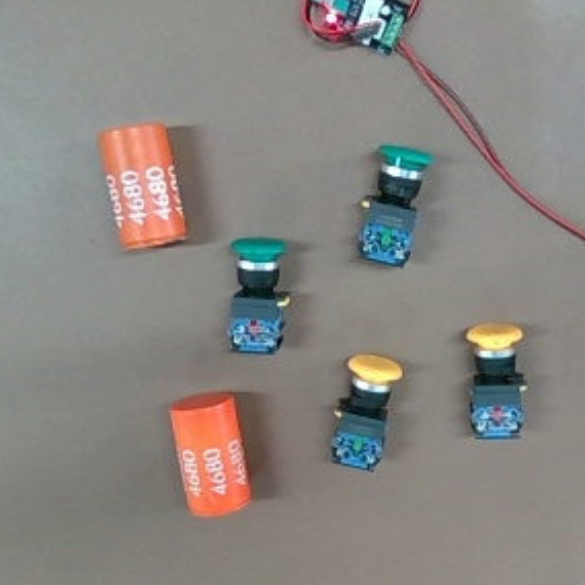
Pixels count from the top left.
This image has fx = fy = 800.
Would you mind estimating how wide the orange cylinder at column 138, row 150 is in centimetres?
A gripper closing on the orange cylinder at column 138, row 150 needs an opening of about 4.3 cm.
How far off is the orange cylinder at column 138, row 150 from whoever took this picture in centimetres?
The photo places the orange cylinder at column 138, row 150 at a depth of 52.4 cm.
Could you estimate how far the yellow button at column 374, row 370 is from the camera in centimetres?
The camera is separated from the yellow button at column 374, row 370 by 56.0 cm.
